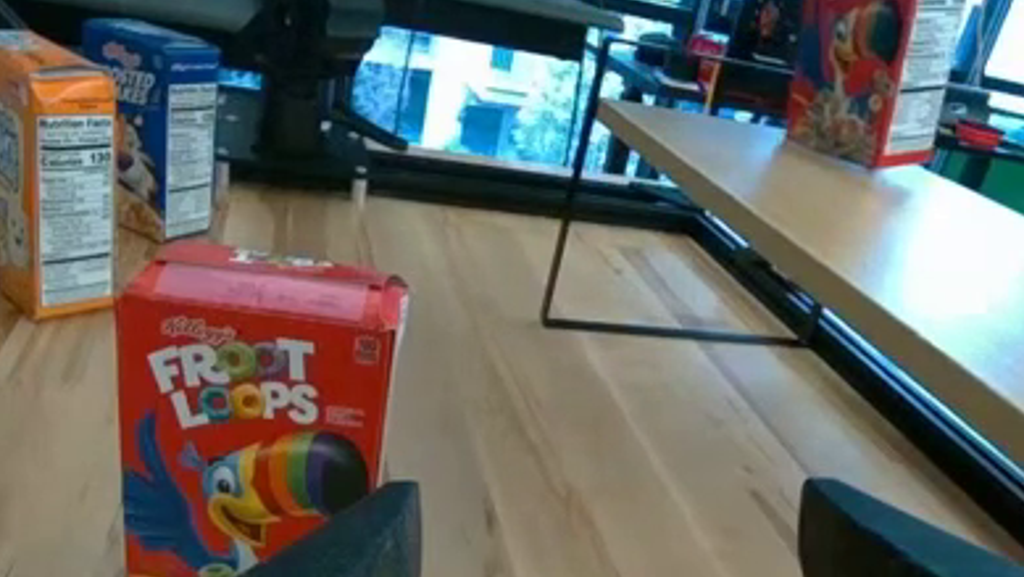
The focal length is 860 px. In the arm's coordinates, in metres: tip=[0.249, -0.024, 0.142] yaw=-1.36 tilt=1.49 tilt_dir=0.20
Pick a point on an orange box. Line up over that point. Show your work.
Orange box: at (40, 98)
Where the gripper would land: below the picture
Error right in the picture: about -0.235 m
Error up in the picture: about 0.305 m
Picture right, in the arm's axes = (cos(yaw), sin(yaw)) = (cos(-1.36), sin(-1.36)) = (0.209, -0.978)
Picture up, in the arm's axes = (-sin(yaw), cos(yaw)) = (0.978, 0.209)
Move = error right * picture right + error up * picture up = -0.235 * (0.209, -0.978) + 0.305 * (0.978, 0.209) = (0.249, 0.294) m
Goal = tip + move = (0.249, -0.024) + (0.249, 0.294) = (0.498, 0.270) m
Length of the move = sqrt(0.249^2 + 0.294^2) = 0.385 m
Already lined up (within 0.02 m)? 0.385 >= 0.02, so no
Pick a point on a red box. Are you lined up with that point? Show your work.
Red box: at (256, 338)
Where the gripper would land: below the picture
Error right in the picture: about -0.079 m
Error up in the picture: about 0.117 m
Picture right, in the arm's axes = (cos(yaw), sin(yaw)) = (cos(-1.36), sin(-1.36)) = (0.209, -0.978)
Picture up, in the arm's axes = (-sin(yaw), cos(yaw)) = (0.978, 0.209)
Move = error right * picture right + error up * picture up = -0.079 * (0.209, -0.978) + 0.117 * (0.978, 0.209) = (0.098, 0.102) m
Goal = tip + move = (0.249, -0.024) + (0.098, 0.102) = (0.347, 0.078) m
Length of the move = sqrt(0.098^2 + 0.102^2) = 0.141 m
Lined up (within 0.02 m)? 0.141 >= 0.02, so no
